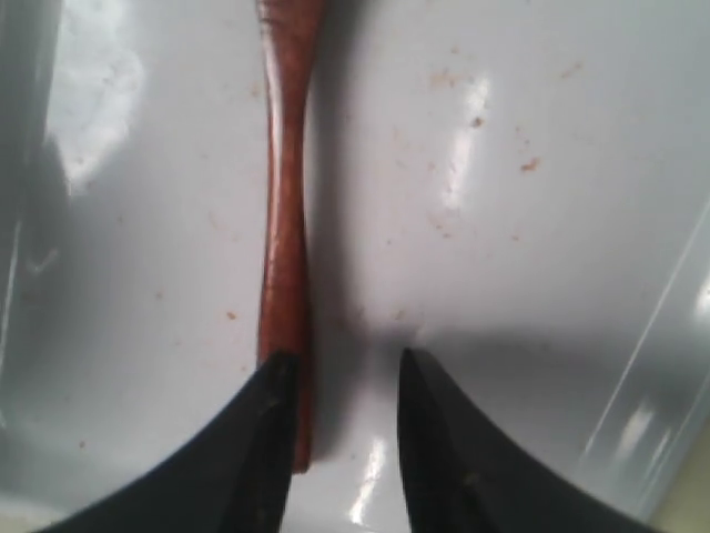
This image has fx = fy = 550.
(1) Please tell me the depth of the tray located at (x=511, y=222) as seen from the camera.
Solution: 5.1 inches
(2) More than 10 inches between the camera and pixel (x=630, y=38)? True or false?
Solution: False
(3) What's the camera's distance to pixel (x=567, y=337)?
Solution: 5.5 inches
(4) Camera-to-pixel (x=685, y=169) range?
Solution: 5.0 inches
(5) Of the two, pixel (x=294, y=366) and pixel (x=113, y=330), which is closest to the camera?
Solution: Pixel (x=294, y=366)
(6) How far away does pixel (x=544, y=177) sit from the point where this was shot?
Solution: 5.0 inches
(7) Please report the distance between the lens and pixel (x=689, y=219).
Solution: 5.1 inches
